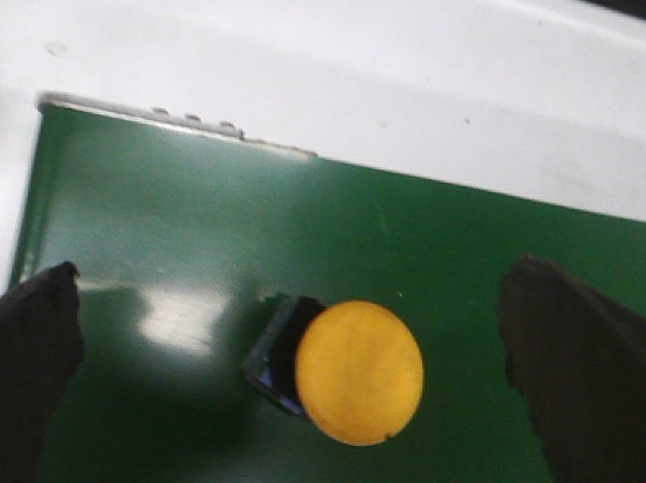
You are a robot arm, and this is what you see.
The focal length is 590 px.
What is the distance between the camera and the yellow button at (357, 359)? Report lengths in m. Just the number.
0.161
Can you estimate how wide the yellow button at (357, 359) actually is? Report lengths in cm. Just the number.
3.5
